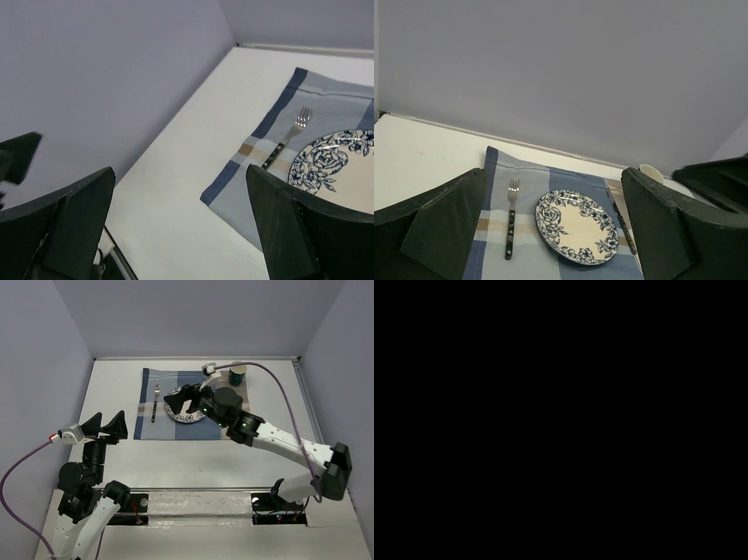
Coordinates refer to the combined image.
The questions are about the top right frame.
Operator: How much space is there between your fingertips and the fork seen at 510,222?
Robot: Roughly 0.427 meters
